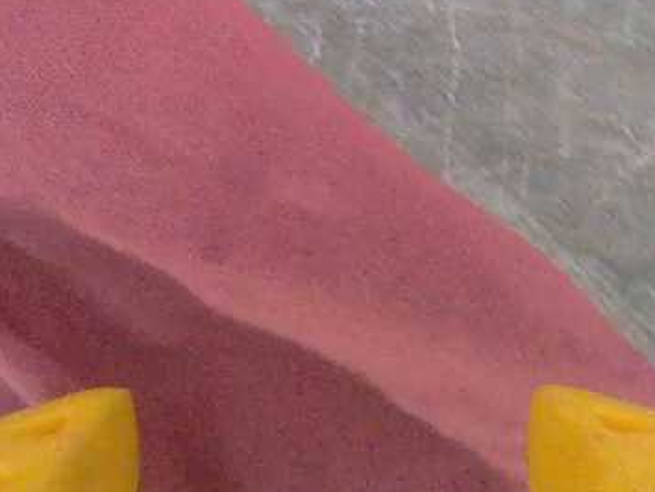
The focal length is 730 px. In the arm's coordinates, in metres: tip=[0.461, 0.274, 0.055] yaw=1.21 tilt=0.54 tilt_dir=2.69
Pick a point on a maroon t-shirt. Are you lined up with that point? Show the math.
Maroon t-shirt: pixel (8, 82)
Going straight down, the gripper lands at: (323, 377)
Error right in the image ≈ -0.053 m
Error up in the image ≈ 0.049 m
Image right, in the arm's axes = (cos(yaw), sin(yaw)) = (cos(1.21), sin(1.21)) = (0.353, 0.936)
Image up, in the arm's axes = (-sin(yaw), cos(yaw)) = (-0.936, 0.353)
Move = error right × image right + error up × image up = -0.053 × (0.353, 0.936) + 0.049 × (-0.936, 0.353) = (-0.065, -0.032) m
Target = tip + move = (0.461, 0.274) + (-0.065, -0.032) = (0.396, 0.242) m
Length of the move = √((-0.065)² + (-0.032)²) = 0.072 m
Lined up (within 0.02 m)? 0.072 ≥ 0.02, so no
